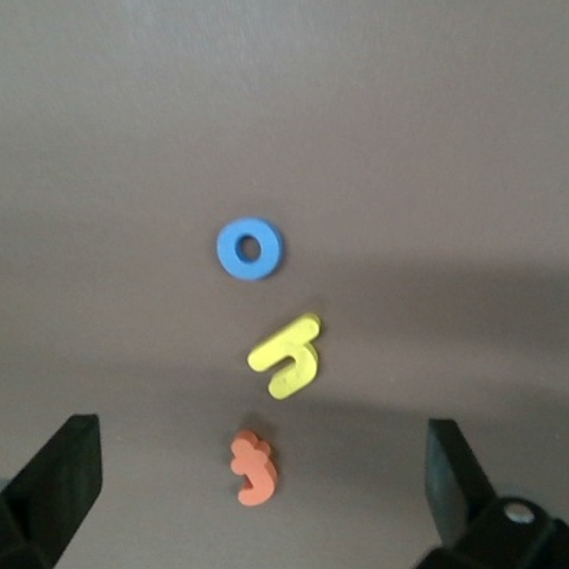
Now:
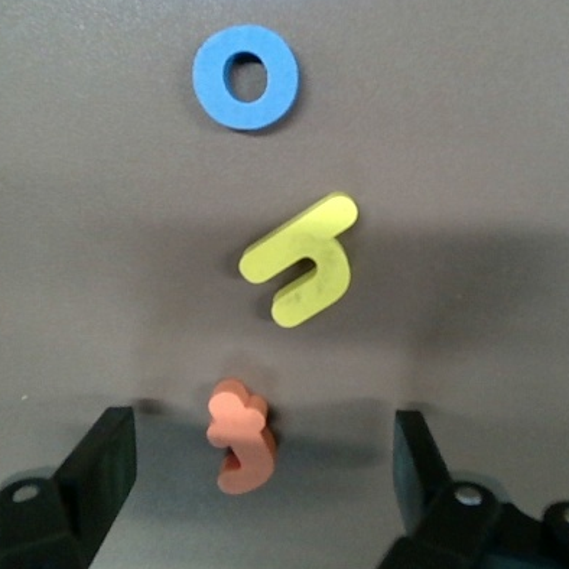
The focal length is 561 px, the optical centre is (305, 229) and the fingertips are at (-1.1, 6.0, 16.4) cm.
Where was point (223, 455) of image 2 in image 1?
[241, 480]
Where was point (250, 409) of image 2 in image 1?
[258, 450]
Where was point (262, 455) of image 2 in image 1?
[267, 480]
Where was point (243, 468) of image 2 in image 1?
[255, 488]
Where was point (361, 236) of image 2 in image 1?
[326, 339]
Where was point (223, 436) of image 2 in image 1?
[241, 467]
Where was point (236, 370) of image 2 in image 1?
[250, 424]
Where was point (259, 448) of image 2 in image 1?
[264, 475]
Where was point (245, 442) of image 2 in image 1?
[255, 471]
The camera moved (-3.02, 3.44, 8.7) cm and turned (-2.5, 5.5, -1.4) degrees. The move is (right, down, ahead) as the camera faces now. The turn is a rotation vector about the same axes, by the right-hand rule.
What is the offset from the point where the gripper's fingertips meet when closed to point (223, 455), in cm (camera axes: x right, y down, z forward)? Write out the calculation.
In image 1: (241, 480)
Lens distortion: small
With the camera's turn undone = (241, 480) rotated by (2.5, -5.5, 1.4) degrees = (182, 453)
Disparity in x = 182 − 223 = -41 px
Pixels from centre = 182 − 305 = -123 px
Depth = (focal length × move right − pixels from centre × move ahead) / disparity = (561 × (-3.02) − (-123) × 8.7) / (-41) = (-1694.22 − (-1070.1)) / (-41) = -624.12 / (-41) = 15.2 cm
Right of the camera = (x − centre x) × depth / focal length = (223 − 305) × 15.2 / 561 = -2.2 cm
Down from the camera = (y − centre y) × depth / focal length = (455 − 229) × 15.2 / 561 = 6.1 cm
From the fingertips = (right, down, depth) − fingertips = (-2.2, 6.1, 15.2) − (-1.1, 6.0, 16.4) = (-1.1, 0.1, -1.2) cm
Between the fingers? yes
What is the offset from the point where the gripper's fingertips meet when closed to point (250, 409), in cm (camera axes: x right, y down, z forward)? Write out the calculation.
In image 1: (258, 450)
Lens distortion: small
With the camera's turn undone = (258, 450) rotated by (2.5, -5.5, 1.4) degrees = (199, 423)
Disparity in x = 199 − 250 = -51 px
Pixels from centre = 199 − 305 = -106 px
Depth = (focal length × move right − pixels from centre × move ahead) / disparity = (561 × (-3.02) − (-106) × 8.7) / (-51) = (-1694.22 − (-922.2)) / (-51) = -772.02 / (-51) = 15.1 cm
Right of the camera = (x − centre x) × depth / focal length = (250 − 305) × 15.1 / 561 = -1.5 cm
Down from the camera = (y − centre y) × depth / focal length = (409 − 229) × 15.1 / 561 = 4.8 cm
From the fingertips = (right, down, depth) − fingertips = (-1.5, 4.8, 15.1) − (-1.1, 6.0, 16.4) = (-0.4, -1.2, -1.3) cm
Between the fingers? maybe
